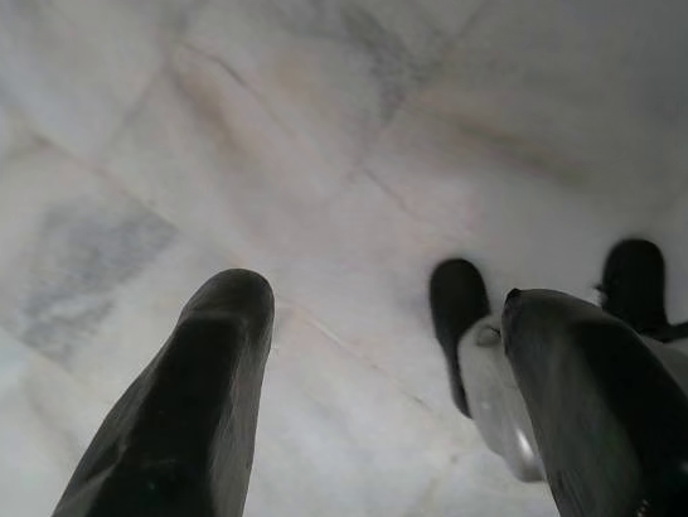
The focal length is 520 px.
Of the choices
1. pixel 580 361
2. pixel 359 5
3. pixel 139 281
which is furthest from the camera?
pixel 139 281

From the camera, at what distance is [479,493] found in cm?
65.6

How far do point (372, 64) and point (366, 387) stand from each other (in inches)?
15.96

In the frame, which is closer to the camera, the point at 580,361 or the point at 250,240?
the point at 580,361

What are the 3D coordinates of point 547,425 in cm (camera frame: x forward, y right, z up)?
(8.5, 3.4, -2.8)

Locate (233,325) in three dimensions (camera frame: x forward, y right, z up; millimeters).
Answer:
(75, -16, -10)

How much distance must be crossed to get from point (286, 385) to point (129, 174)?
345 millimetres

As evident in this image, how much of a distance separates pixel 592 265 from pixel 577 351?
1.995 feet

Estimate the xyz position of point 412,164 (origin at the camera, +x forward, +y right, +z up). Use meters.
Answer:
(0.632, 0.085, 0.116)

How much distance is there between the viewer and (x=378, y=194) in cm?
63.9

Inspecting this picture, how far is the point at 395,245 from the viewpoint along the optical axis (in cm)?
64.2

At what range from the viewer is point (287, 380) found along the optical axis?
668 millimetres

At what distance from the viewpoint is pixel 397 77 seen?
2.051 ft

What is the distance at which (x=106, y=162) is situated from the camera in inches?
26.43

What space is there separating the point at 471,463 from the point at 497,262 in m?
0.257

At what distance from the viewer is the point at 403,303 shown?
64.6 cm

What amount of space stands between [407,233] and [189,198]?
285 millimetres

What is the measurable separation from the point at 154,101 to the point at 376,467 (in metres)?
0.553

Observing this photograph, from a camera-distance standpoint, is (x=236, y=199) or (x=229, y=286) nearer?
(x=229, y=286)

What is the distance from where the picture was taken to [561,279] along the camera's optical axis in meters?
0.626

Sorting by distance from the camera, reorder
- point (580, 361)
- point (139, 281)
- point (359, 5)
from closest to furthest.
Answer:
point (580, 361) → point (359, 5) → point (139, 281)

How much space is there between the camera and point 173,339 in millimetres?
71

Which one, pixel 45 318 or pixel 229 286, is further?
pixel 45 318
